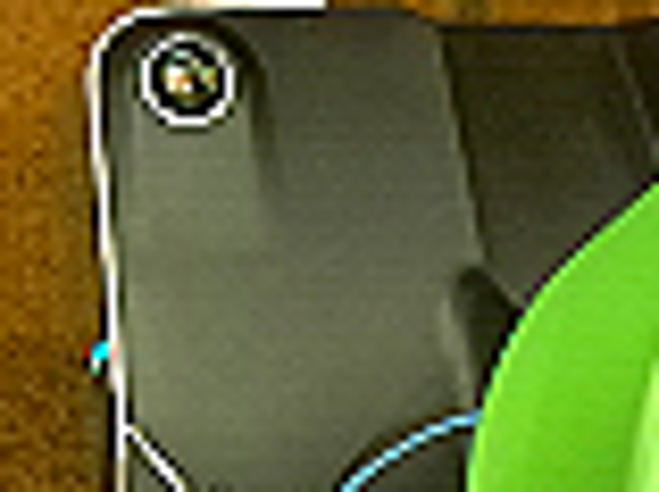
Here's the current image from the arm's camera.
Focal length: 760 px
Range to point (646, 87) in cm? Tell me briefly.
56.8 cm, roughly.
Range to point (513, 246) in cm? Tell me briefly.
49.9 cm, roughly.
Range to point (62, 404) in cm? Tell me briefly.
69.4 cm, roughly.
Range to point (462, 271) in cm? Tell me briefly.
47.9 cm, roughly.
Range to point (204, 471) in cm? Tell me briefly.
41.8 cm, roughly.
